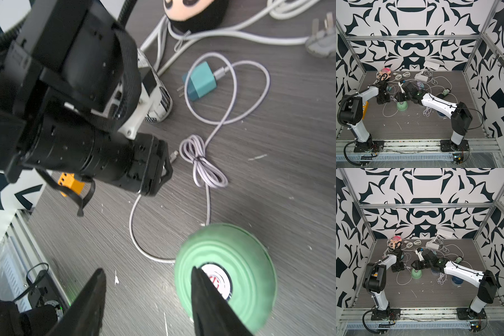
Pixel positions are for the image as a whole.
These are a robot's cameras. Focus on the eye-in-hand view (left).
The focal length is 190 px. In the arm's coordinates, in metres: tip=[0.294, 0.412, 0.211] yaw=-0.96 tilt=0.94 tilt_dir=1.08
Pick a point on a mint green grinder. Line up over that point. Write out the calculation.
Mint green grinder: at (241, 255)
Spot straight below the gripper: (202, 262)
Gap right in the image ~ 0.031 m
Gap up in the image ~ 0.006 m
Image right, in the arm's axes = (cos(yaw), sin(yaw)) = (cos(-0.96), sin(-0.96)) = (0.574, -0.819)
Image up, in the arm's axes = (-sin(yaw), cos(yaw)) = (0.819, 0.574)
Move = gap right * image right + gap up * image up = 0.031 * (0.574, -0.819) + 0.006 * (0.819, 0.574) = (0.023, -0.022) m
Goal = tip + move = (0.294, 0.412) + (0.023, -0.022) = (0.317, 0.390) m
Distance to move = sqrt(0.023**2 + (-0.022)**2) = 0.032 m
Lined up before the move (within 0.02 m)? 0.032 >= 0.02, so no
